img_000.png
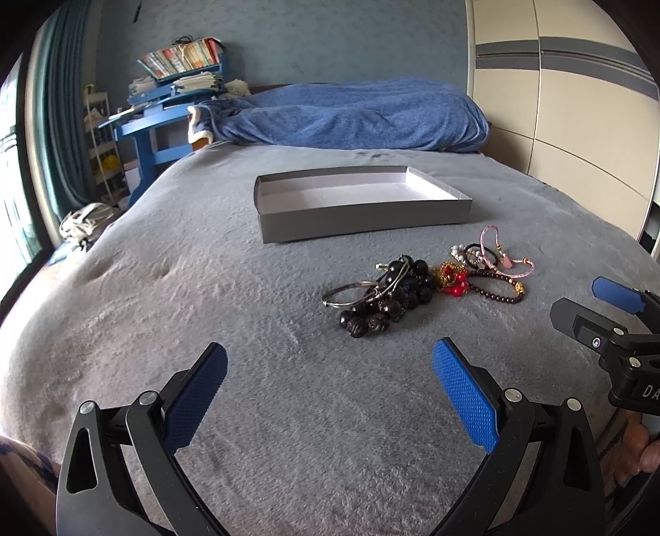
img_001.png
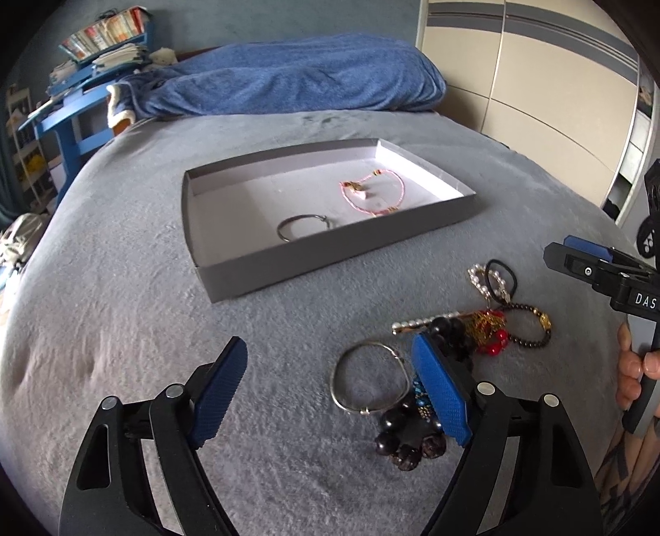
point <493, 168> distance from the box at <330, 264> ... 512 millimeters
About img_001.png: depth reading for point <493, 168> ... 460 millimeters
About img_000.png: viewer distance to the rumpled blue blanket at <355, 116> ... 940 millimeters
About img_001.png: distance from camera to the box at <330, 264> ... 203 millimeters
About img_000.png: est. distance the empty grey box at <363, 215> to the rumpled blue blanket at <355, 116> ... 898 millimeters
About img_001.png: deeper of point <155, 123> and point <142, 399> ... point <155, 123>
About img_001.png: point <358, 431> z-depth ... 115 millimeters
